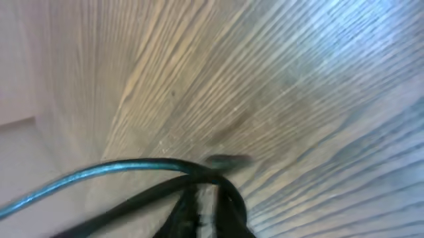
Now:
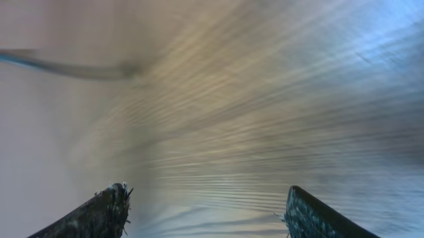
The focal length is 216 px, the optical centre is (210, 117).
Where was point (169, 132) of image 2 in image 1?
[155, 135]
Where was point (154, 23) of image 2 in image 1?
[112, 42]
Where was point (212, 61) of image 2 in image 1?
[165, 47]
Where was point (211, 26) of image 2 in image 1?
[154, 18]
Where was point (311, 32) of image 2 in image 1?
out of view
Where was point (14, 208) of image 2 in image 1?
out of view
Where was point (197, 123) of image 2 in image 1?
[173, 112]
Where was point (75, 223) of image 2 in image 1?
on the gripper
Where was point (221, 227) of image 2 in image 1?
hidden
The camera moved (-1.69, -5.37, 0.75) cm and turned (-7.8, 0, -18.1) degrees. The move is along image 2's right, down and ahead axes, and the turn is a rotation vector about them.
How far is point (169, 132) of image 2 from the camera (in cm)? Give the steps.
Same point in image 1: (155, 135)
Lens distortion: small
With the camera's turn undone = (155, 135) rotated by (7.8, 0, 18.1) degrees = (157, 88)
Shift in y = 88 − 132 = -44 px
Pixels from centre = 88 − 117 = -29 px
Depth = (focal length × move down − pixels from centre × move ahead) / shift = (216 × (-5.37) − (-29) × 0.75) / (-44) = (-1159.92 − (-21.75)) / (-44) = -1138.17 / (-44) = 25.9 cm
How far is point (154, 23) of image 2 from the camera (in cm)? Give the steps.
Same point in image 1: (112, 42)
Lens distortion: small
With the camera's turn undone = (112, 42) rotated by (7.8, 0, 18.1) degrees = (140, -22)
Shift in y = -22 − 23 = -45 px
Pixels from centre = -22 − 117 = -139 px
Depth = (focal length × move down − pixels from centre × move ahead) / shift = (216 × (-5.37) − (-139) × 0.75) / (-45) = (-1159.92 − (-104.25)) / (-45) = -1055.67 / (-45) = 23.5 cm
